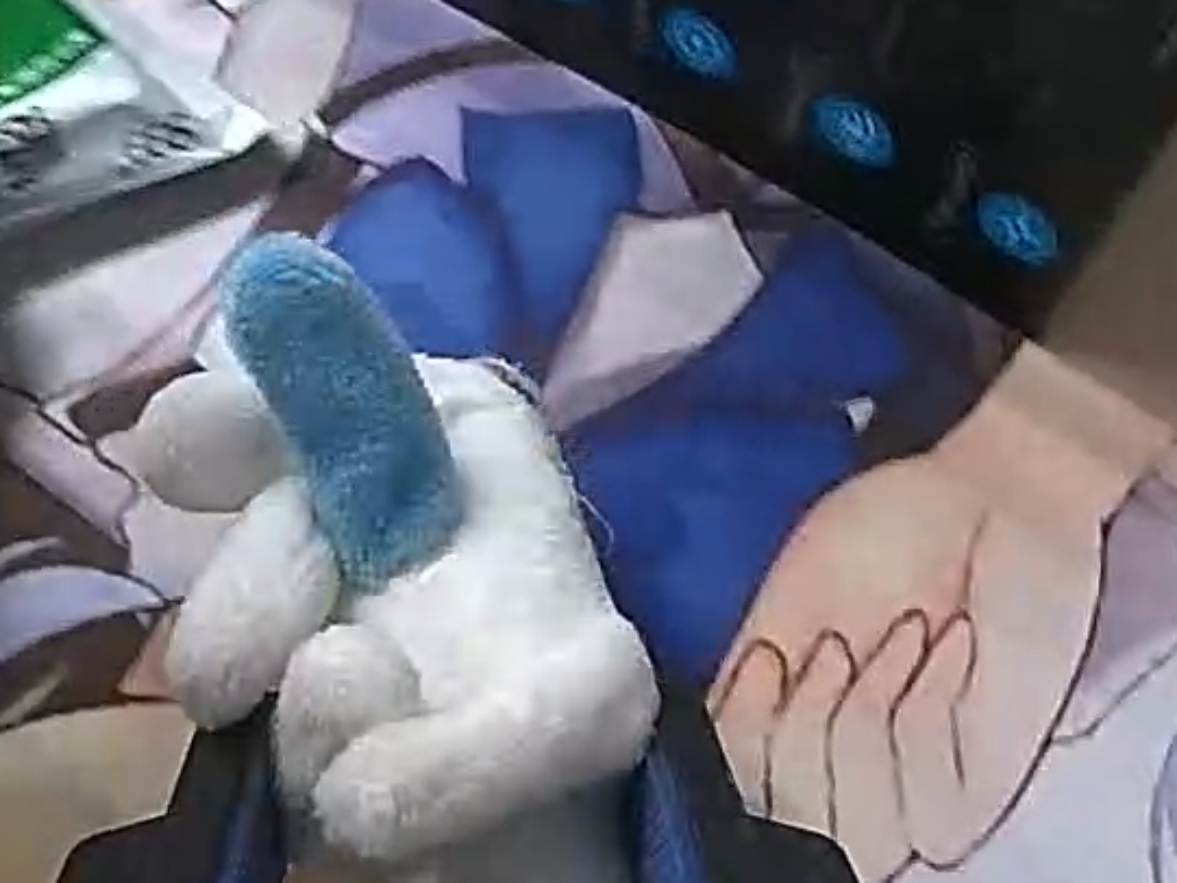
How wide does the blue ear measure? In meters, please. 0.012m
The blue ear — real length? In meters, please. 0.032m
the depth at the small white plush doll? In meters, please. 0.116m
